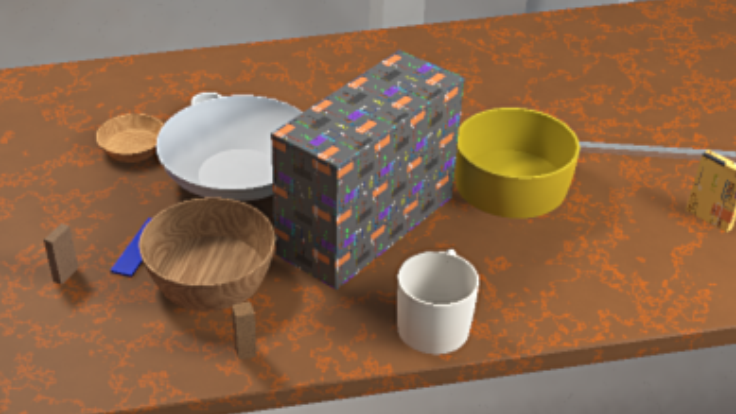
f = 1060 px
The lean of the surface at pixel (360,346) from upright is 90°.
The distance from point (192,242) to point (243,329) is 0.194 meters.
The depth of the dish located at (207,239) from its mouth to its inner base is 0.045 meters.
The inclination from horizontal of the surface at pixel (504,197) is 86°.
